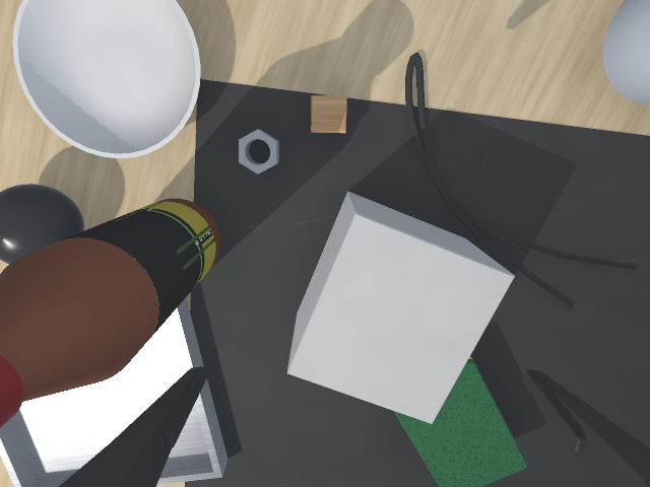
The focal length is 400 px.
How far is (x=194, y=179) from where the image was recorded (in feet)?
0.94

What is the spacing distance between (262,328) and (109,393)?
14.2 cm

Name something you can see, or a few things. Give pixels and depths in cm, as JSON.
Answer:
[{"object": "sponge", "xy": [466, 436], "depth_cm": 30.5}, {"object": "ball", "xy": [35, 219], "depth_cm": 24.4}, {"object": "nut", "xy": [246, 154], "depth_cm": 27.0}, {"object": "bowl", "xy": [108, 71], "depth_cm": 26.3}, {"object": "box", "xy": [394, 309], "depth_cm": 22.2}, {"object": "bottle", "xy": [98, 298], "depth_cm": 15.4}]

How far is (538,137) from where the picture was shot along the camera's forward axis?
0.908 ft

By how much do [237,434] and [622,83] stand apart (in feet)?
1.28

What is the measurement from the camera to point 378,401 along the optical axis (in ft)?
0.78

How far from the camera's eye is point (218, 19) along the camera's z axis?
25.9 centimetres

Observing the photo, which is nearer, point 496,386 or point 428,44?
point 428,44

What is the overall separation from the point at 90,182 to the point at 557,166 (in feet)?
1.10

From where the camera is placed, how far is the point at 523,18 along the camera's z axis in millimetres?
258

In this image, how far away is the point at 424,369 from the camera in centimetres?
23.2

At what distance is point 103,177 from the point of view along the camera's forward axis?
0.938 ft

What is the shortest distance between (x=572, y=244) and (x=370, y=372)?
187 mm

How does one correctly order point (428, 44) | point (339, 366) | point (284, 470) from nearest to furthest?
point (339, 366) → point (428, 44) → point (284, 470)

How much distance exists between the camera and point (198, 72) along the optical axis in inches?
9.60

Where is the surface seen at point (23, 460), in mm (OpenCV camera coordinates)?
(-259, 186, 341)

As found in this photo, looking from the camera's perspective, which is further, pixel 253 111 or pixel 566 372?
pixel 566 372

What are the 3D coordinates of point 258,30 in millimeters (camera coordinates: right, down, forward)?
(-44, -140, 260)
